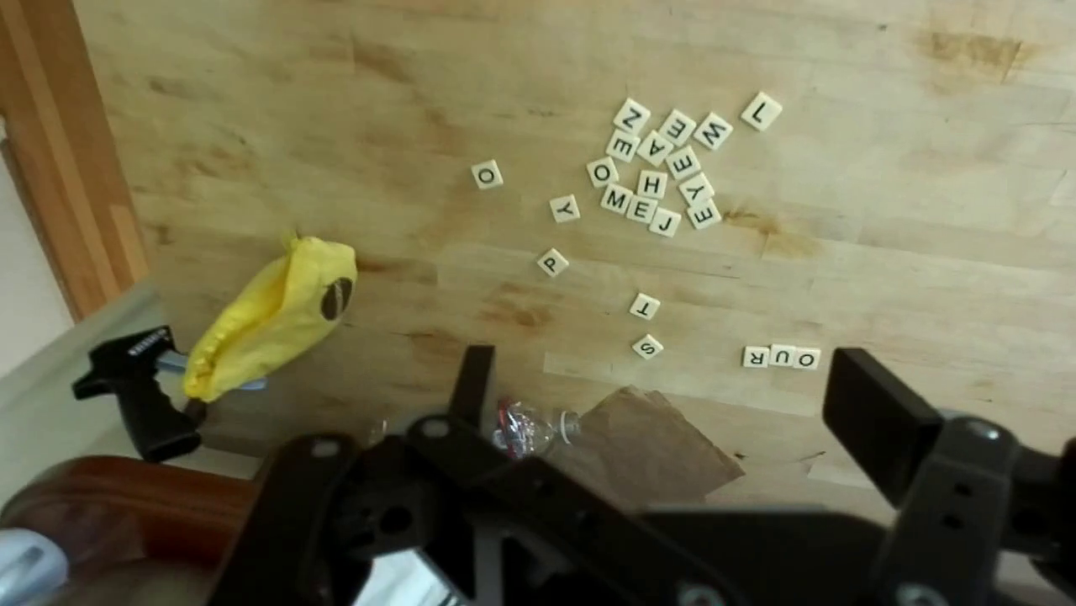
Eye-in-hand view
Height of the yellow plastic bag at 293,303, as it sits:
7.1 centimeters
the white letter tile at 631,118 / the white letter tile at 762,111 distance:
8.3 centimeters
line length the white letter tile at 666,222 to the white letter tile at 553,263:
9.1 centimeters
